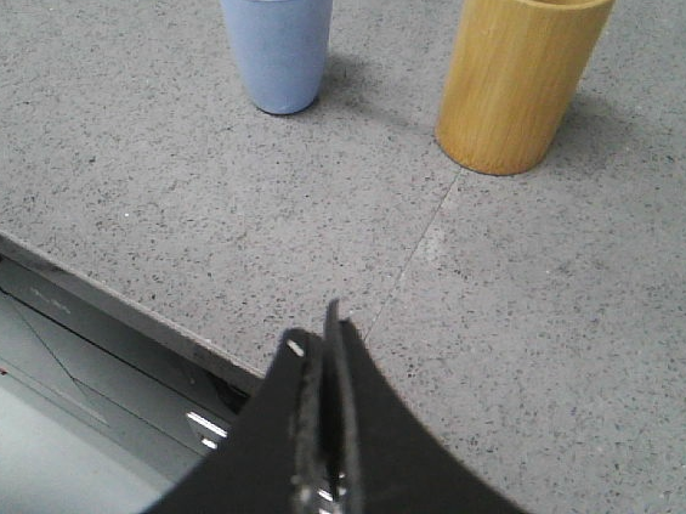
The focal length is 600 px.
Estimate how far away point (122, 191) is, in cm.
40.9
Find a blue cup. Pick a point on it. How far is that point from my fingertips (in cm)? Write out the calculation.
Where the fingertips would meet: at (324, 372), depth ≈ 11.7 cm
Blue cup: at (277, 24), depth ≈ 37.7 cm
Forward = object depth - fingertip depth = 37.7 - 11.7 = 26.0 cm
Right of the fingertips ≈ -2.3 cm
Down from the fingertips ≈ -14.7 cm
Distance = √(forward² + right² + down²) = √(26.0² + (-2.3)² + (-14.7)²) = 30.0 cm
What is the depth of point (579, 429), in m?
0.306
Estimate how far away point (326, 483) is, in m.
0.104
